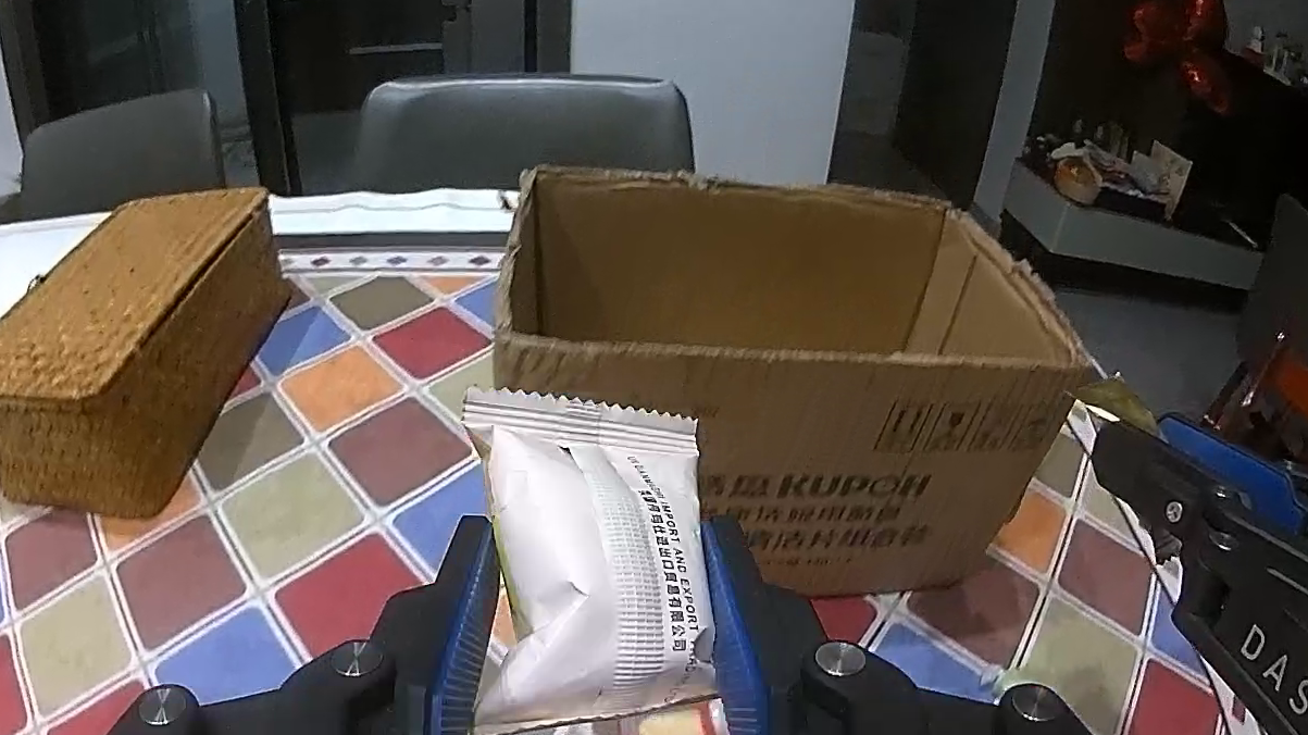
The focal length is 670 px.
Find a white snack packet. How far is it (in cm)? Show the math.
Pixel: (595, 510)
Endpoints: (502, 560), (702, 552)
Size in the image = sqrt((702 - 502)^2 + (560 - 552)^2) = 200 px
True size ≈ 3.2 cm
Depth = focal length * true size / size in the image = 670 * 3.2 / 200 = 10.7 cm
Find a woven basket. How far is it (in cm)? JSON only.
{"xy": [94, 393], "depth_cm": 26.5}
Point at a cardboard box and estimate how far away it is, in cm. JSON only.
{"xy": [873, 373], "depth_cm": 20.8}
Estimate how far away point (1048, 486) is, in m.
0.357
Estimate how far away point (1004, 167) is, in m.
2.231
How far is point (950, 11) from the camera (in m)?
2.553
